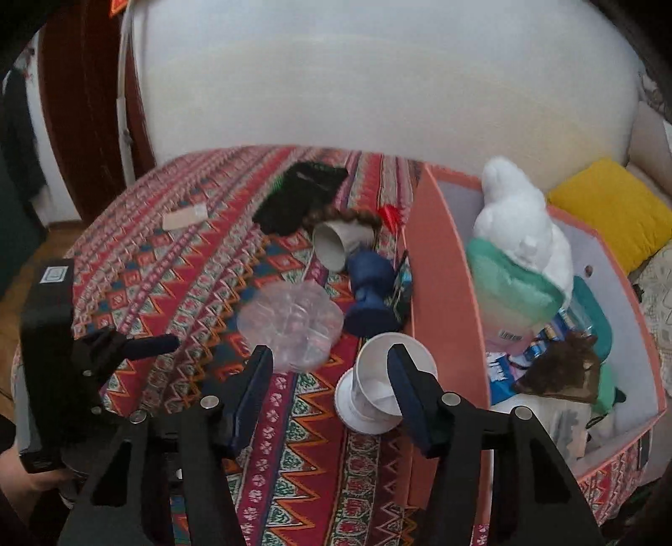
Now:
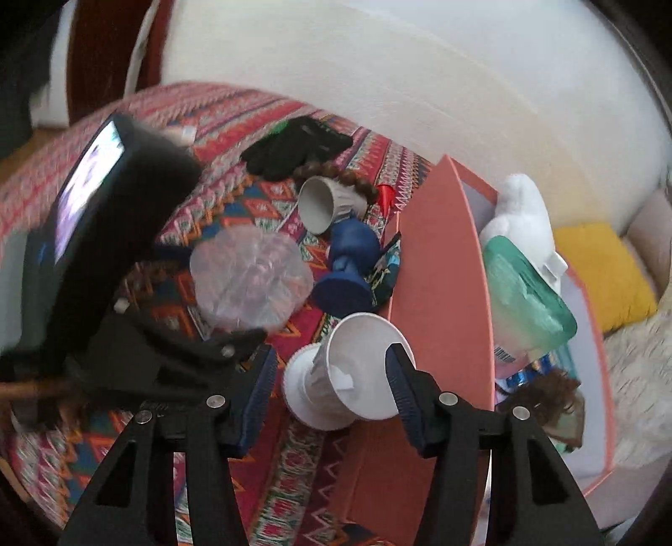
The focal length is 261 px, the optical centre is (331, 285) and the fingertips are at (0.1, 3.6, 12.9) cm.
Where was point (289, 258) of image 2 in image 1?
[318, 301]
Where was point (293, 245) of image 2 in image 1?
[319, 289]
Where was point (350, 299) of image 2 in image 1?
[377, 322]
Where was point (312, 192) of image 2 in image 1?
[323, 235]
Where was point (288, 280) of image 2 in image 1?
[322, 319]
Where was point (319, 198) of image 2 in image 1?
[330, 239]
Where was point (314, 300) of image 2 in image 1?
[348, 330]
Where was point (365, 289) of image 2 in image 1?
[386, 310]
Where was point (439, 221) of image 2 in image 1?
[432, 233]
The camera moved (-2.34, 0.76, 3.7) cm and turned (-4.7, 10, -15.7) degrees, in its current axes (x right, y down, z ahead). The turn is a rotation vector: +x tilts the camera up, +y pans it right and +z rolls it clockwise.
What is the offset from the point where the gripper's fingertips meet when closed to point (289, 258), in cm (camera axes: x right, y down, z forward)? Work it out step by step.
In image 1: (318, 301)
Lens distortion: small
Without the rotation = (318, 301) rotated by (4.7, -10, 15.7) degrees = (271, 269)
Disparity in x = 271 - 289 = -18 px
Pixels from centre = 271 - 331 = -60 px
Depth = (focal length * move right - pixels from centre * move ahead) / disparity = (261 * (-2.34) - (-60) * 3.7) / (-18) = (-610.74 - (-222)) / (-18) = -388.74 / (-18) = 21.6 cm
Right of the camera = (x - centre x) * depth / focal length = (289 - 331) * 21.6 / 261 = -3.5 cm
Down from the camera = (y - centre y) * depth / focal length = (258 - 285) * 21.6 / 261 = -2.2 cm
Offset = (right, down, depth) - fingertips = (-3.5, -2.2, 21.6) - (0.1, 3.6, 12.9) = (-3.6, -5.8, 8.7) cm
Would the fingertips close on that exact spot? no
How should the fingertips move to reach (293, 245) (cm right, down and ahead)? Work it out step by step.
In image 1: (319, 289)
Lens distortion: too large to triangulate
Estimated depth ~ 23.2 cm
Right of the camera = (x - centre x) * depth / focal length = (293 - 331) * 23.2 / 261 = -3.4 cm
Down from the camera = (y - centre y) * depth / focal length = (245 - 285) * 23.2 / 261 = -3.6 cm
Offset = (right, down, depth) - fingertips = (-3.4, -3.6, 23.2) - (0.1, 3.6, 12.9) = (-3.5, -7.2, 10.3) cm
Would the fingertips close on that exact spot? no
